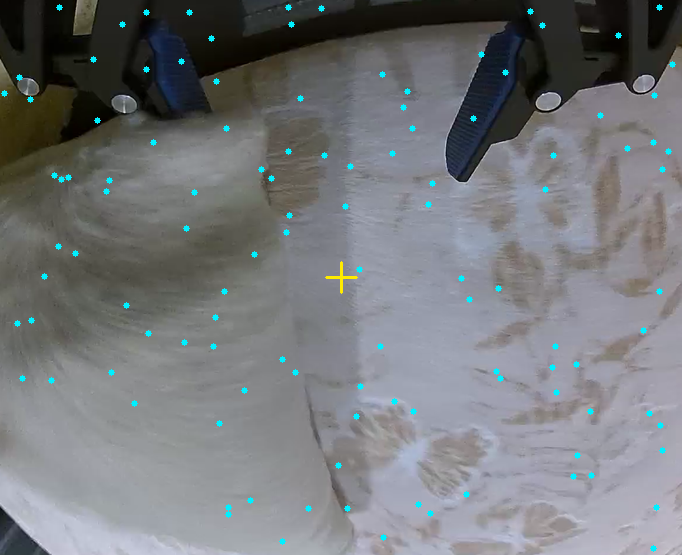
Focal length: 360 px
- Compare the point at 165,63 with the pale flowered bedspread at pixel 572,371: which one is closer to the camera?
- The point at 165,63
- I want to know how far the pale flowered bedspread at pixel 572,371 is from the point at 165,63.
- Approximately 217 mm
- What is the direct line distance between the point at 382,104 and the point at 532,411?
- Approximately 177 mm
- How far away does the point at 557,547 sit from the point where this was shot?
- Approximately 247 mm
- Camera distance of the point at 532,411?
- Approximately 177 mm
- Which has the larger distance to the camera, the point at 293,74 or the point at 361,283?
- The point at 361,283
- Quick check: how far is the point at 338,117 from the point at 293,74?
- Approximately 27 mm
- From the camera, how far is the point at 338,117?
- Approximately 135 mm
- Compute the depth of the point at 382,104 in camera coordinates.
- Approximately 131 mm
